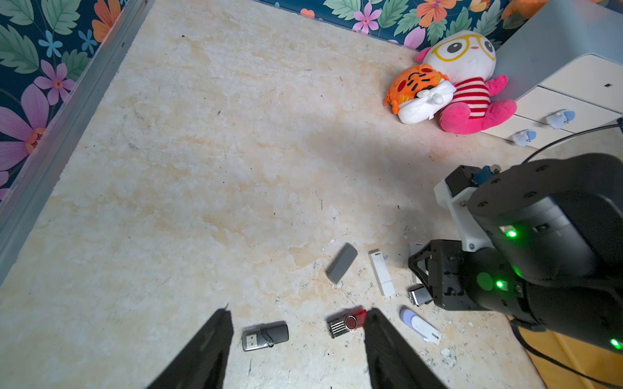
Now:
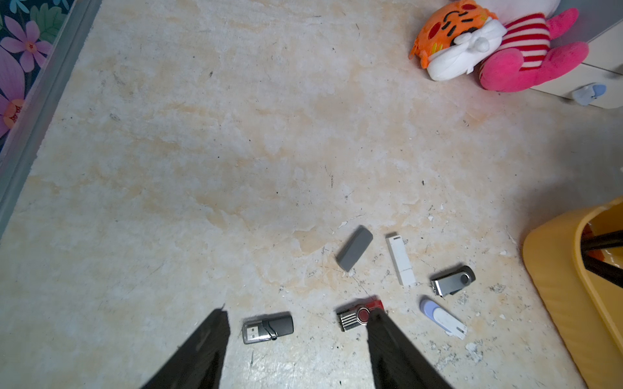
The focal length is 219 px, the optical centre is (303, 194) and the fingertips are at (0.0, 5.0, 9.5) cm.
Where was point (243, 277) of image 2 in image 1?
[243, 289]
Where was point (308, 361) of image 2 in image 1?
[302, 368]
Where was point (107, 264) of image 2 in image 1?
[118, 277]
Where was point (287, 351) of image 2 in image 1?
[282, 358]
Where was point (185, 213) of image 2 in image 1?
[192, 231]
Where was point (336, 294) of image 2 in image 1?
[326, 304]
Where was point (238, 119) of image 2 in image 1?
[242, 150]
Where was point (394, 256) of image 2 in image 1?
[376, 270]
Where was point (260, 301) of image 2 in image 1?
[258, 311]
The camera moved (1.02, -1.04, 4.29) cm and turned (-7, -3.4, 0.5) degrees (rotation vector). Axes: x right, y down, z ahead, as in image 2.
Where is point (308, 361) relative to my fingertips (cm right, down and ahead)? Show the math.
Same point in image 1: (302, 368)
Lens distortion: small
With the camera's turn undone = (302, 368) rotated by (7, 3.4, -0.5) degrees = (316, 328)
Disparity in y = 328 - 361 = -33 px
Pixels from centre = 328 - 194 = 134 px
Depth = (focal length * move down - pixels from centre * move ahead) / disparity = (219 * (-1.04) - 134 * 4.29) / (-33) = (-227.76 - 574.86) / (-33) = -802.62 / (-33) = 24.3 cm
Right of the camera: about 0.6 cm
Down from the camera: about 17.5 cm
Offset = (right, down, depth) - fingertips = (0.6, 17.5, 24.3) - (0.0, 5.0, 9.5) = (0.6, 12.5, 14.8) cm
Would closing now pinch that exact spot? no
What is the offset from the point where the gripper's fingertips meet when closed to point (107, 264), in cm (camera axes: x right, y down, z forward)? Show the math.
Same point in image 1: (118, 277)
Lens distortion: small
With the camera's turn undone = (118, 277) rotated by (7, 3.4, -0.5) degrees = (146, 246)
Disparity in x = 146 - 107 = 39 px
Pixels from centre = 146 - 303 = -157 px
Depth = (focal length * move right - pixels from centre * move ahead) / disparity = (219 * 1.02 - (-157) * 4.29) / 39 = (223.38 - (-673.53)) / 39 = 896.91 / 39 = 23.0 cm
Right of the camera: about -20.6 cm
Down from the camera: about 6.9 cm
Offset = (right, down, depth) - fingertips = (-20.6, 6.9, 23.0) - (0.0, 5.0, 9.5) = (-20.6, 1.9, 13.5) cm
Would closing now pinch that exact spot? no
